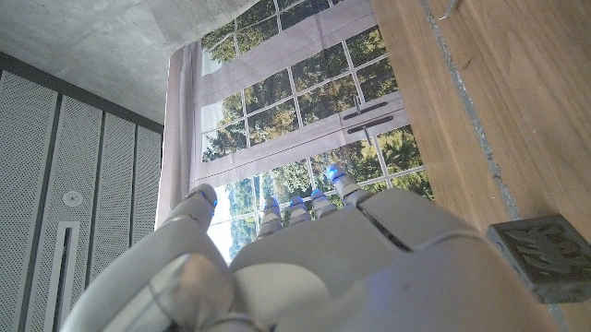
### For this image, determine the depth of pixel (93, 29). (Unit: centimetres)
91.5 centimetres

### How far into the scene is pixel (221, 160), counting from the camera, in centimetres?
73.9 centimetres

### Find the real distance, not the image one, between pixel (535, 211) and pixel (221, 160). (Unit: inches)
28.7 inches

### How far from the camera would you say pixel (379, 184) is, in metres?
0.544 metres

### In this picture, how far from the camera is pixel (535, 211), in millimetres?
215 millimetres

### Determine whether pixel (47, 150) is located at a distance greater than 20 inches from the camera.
yep

